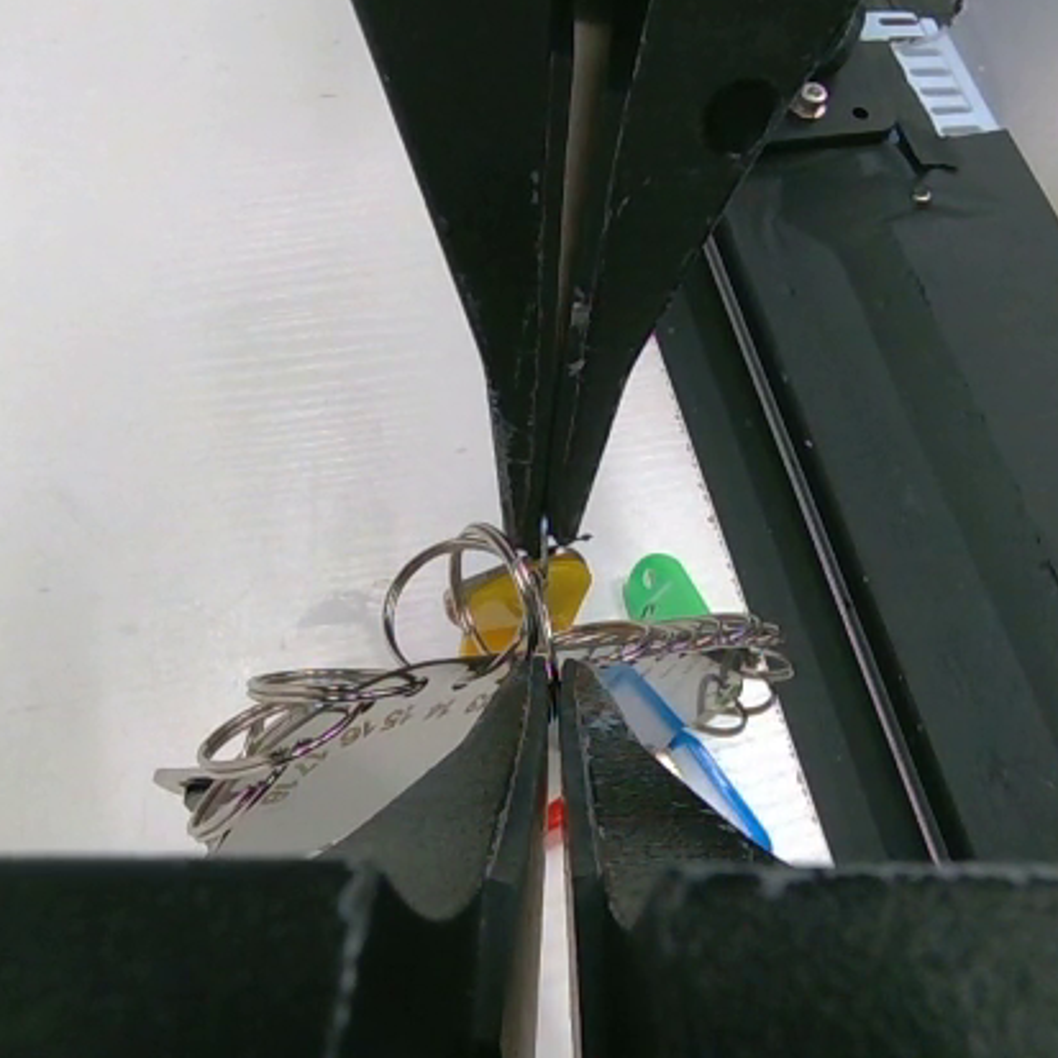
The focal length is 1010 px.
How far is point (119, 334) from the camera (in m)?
0.31
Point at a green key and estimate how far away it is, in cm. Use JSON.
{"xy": [657, 593], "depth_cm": 28.8}
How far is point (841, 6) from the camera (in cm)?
9.2
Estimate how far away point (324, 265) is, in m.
0.33
